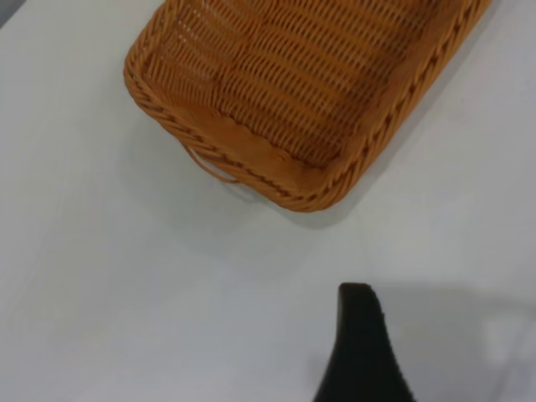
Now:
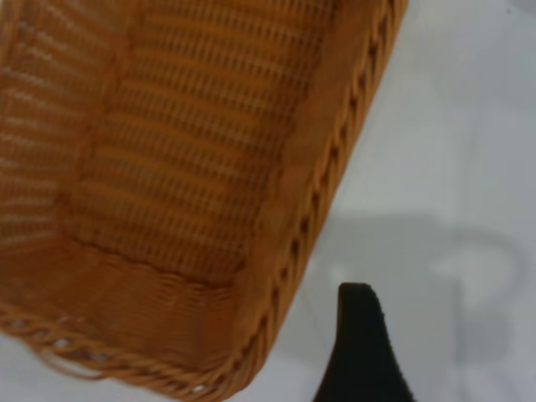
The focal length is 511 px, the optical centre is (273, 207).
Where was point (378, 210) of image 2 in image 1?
[451, 130]
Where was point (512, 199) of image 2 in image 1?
out of view
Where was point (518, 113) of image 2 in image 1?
out of view
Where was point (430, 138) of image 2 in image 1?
[511, 79]
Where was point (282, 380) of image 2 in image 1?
[332, 248]
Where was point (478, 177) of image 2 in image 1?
out of view
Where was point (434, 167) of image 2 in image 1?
[508, 103]
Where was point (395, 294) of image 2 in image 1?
[445, 200]
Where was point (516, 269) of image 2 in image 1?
out of view
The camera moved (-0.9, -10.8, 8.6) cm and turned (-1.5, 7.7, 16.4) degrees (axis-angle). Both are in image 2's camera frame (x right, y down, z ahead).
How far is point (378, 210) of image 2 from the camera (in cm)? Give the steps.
Same point in image 1: (451, 130)
Lens distortion: small
With the camera's turn undone = (451, 130) rotated by (1.5, -7.7, -16.4) degrees = (349, 83)
Shift in y = 83 − 210 = -127 px
Pixels from centre = 83 − 207 = -124 px
Depth = (focal length × move down − pixels from centre × move ahead) ÷ shift = (511 × (-10.8) − (-124) × 8.6) ÷ (-127) = (-5518.8 − (-1066.4)) ÷ (-127) = -4452.4 ÷ (-127) = 35.1 cm
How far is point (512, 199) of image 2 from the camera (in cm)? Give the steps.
Same point in image 1: out of view, so can't triangulate
Depth ≈ 34.6 cm
